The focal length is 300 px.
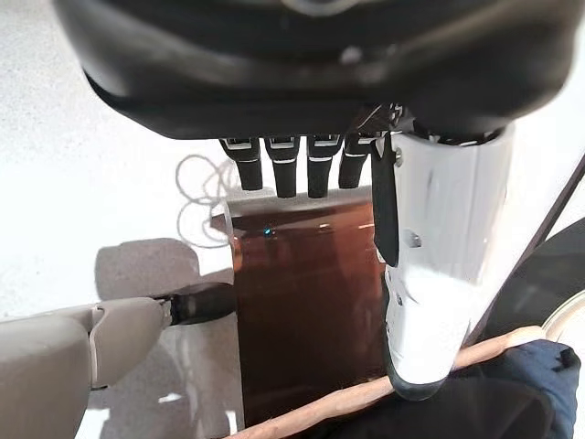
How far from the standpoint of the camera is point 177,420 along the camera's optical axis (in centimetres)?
48.0

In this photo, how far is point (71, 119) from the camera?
0.48 metres

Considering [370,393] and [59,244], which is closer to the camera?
[370,393]

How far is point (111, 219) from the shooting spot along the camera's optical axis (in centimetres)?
48.2

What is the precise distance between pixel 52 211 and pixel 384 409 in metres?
0.54

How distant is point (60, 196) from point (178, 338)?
0.967 ft

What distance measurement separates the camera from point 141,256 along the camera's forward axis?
48.9 cm

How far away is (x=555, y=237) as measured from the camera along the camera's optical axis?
1.203 ft

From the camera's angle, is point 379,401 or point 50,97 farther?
point 50,97

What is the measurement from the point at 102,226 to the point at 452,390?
517 mm

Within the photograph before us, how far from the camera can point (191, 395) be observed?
48.9cm

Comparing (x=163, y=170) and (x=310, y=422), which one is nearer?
(x=310, y=422)

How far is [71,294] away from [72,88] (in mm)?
336

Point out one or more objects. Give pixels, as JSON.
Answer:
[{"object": "clothes", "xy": [516, 392]}]

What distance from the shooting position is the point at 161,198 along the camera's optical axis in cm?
50.2

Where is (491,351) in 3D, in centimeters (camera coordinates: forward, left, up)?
(19.9, -12.8, -9.2)

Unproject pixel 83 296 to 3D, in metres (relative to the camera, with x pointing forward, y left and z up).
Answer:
(0.467, 0.343, -0.128)

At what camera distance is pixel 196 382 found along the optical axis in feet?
1.62
